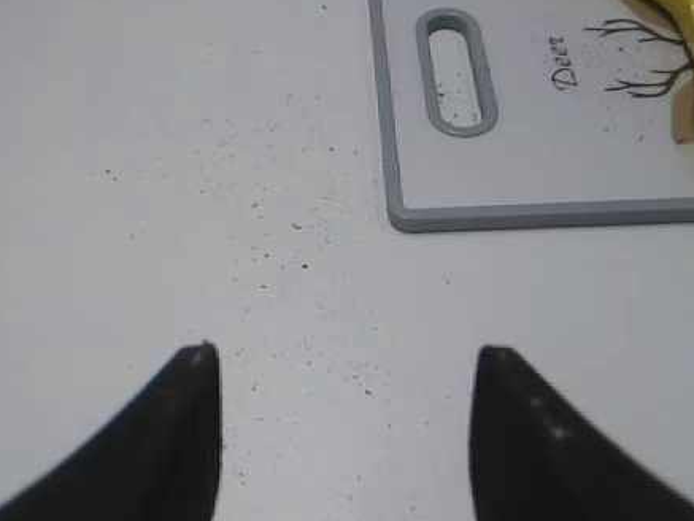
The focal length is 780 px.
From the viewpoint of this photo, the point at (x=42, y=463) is 34 cm away.
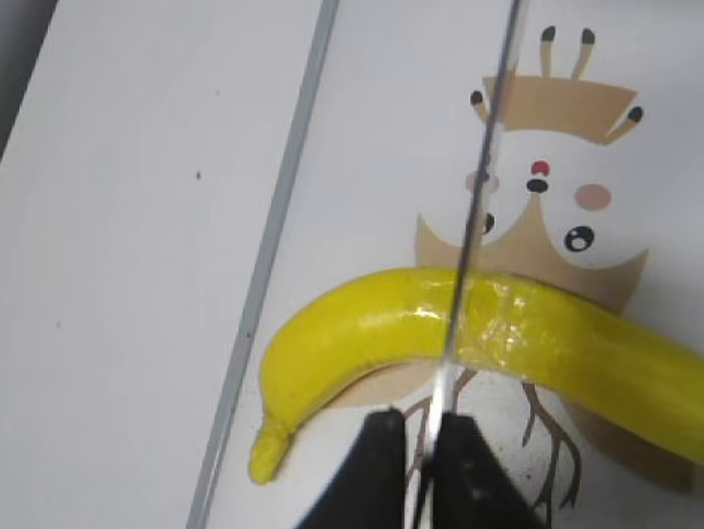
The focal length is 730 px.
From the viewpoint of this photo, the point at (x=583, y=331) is 24 cm away.
